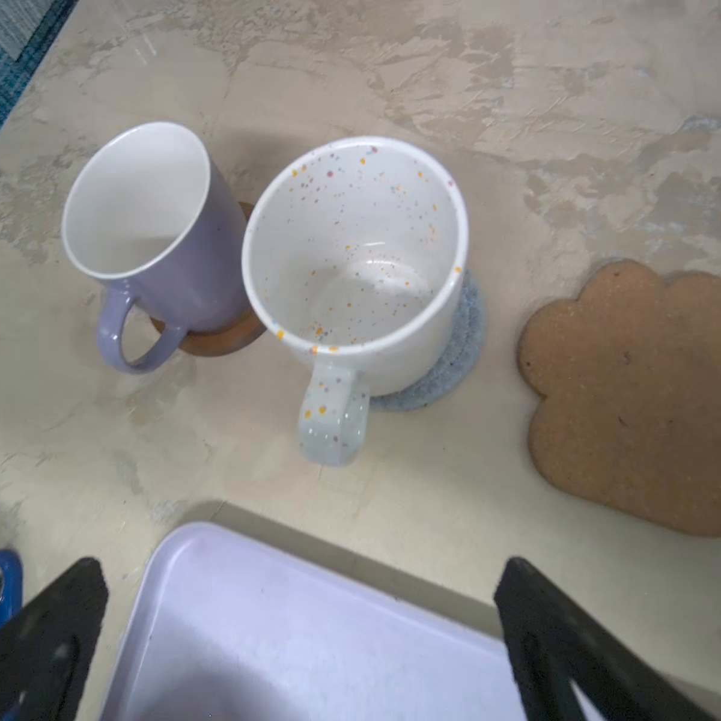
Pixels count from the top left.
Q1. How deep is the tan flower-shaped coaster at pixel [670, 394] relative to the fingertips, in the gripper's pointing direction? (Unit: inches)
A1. 4.1 in along the approach axis.

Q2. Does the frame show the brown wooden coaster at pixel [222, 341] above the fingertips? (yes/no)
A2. Yes.

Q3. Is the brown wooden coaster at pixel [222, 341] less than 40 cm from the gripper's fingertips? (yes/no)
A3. yes

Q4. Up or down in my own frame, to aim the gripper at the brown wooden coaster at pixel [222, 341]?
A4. The gripper should go down.

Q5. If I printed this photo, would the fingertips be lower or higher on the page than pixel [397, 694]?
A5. In the photo, the fingertips appear higher than pixel [397, 694].

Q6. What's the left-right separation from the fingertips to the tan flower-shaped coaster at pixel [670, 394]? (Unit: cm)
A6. Just about 18.1 cm to the right.

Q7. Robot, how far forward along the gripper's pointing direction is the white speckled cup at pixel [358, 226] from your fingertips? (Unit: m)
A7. Roughly 0.160 m.

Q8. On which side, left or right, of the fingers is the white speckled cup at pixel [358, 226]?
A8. Right, no doubt.

